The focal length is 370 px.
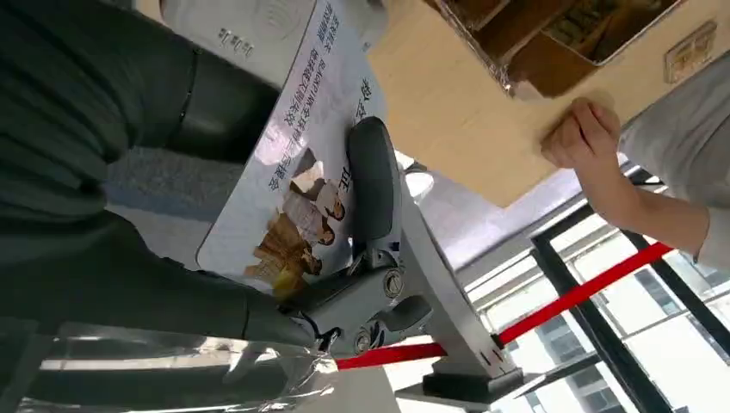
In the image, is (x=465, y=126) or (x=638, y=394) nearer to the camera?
(x=465, y=126)

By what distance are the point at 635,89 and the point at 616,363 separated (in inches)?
123.99

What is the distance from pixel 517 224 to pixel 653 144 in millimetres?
2487

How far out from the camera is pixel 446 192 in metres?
2.256

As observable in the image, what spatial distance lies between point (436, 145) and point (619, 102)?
30.1cm

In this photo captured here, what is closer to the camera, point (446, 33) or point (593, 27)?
point (593, 27)

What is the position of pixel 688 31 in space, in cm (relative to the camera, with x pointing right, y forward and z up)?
(39.5, 45.2, 21.8)

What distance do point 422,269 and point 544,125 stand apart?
2.935ft

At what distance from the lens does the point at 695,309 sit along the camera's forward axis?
8.912ft

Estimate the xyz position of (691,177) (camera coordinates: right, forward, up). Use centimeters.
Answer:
(67.3, 76.1, 6.6)

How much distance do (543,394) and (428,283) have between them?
2894 millimetres

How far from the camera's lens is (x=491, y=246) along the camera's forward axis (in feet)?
11.251

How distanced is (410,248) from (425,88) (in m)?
1.077

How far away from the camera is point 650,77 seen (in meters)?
0.507

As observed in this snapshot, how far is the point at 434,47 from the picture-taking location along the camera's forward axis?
332 millimetres

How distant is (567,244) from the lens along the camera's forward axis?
3661 mm

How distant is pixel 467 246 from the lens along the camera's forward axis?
3.205 meters

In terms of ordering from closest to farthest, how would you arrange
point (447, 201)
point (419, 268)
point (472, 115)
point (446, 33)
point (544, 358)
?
1. point (446, 33)
2. point (472, 115)
3. point (419, 268)
4. point (447, 201)
5. point (544, 358)

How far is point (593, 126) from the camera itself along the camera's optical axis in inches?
19.58

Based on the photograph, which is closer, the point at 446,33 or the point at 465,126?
the point at 446,33

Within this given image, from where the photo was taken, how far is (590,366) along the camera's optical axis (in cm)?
318.3

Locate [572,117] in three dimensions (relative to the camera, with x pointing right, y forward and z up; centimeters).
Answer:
(28.3, 50.6, 12.6)

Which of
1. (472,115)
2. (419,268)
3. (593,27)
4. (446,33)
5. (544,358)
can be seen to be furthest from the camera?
(544,358)
